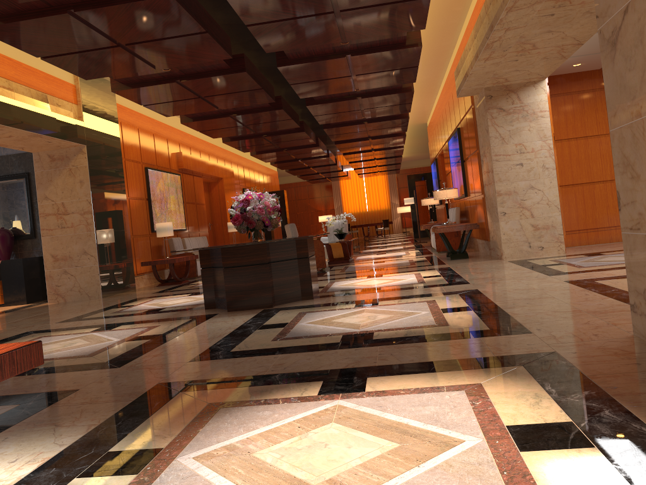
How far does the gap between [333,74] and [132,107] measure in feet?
17.6

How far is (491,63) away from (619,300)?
4088 mm

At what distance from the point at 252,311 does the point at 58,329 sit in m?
2.25

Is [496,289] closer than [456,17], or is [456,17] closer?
[496,289]

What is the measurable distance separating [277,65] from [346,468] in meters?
7.27

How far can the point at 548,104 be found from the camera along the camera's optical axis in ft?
28.6

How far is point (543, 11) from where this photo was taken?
5631mm

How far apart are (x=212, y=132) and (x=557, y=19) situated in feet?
28.2

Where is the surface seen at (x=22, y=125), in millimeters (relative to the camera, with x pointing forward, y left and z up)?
(8257, 4440, 1389)

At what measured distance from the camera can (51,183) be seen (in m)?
10.1

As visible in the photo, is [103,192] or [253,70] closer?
[253,70]

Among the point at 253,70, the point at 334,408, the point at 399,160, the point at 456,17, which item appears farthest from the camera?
the point at 399,160

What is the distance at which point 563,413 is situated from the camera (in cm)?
217

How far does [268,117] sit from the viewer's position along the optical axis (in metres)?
12.0

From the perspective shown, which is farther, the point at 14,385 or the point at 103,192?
the point at 103,192

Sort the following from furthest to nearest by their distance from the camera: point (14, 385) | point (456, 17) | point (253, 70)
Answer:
point (456, 17)
point (253, 70)
point (14, 385)

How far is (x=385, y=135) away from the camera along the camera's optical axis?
1682cm

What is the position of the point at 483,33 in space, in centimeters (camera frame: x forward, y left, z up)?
(660, -190, 220)

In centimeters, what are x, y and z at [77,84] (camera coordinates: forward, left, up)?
(1000, 439, 243)

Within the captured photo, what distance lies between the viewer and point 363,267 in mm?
10389

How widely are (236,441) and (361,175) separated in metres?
27.2

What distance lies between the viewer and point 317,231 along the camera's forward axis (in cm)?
3399

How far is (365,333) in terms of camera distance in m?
4.15
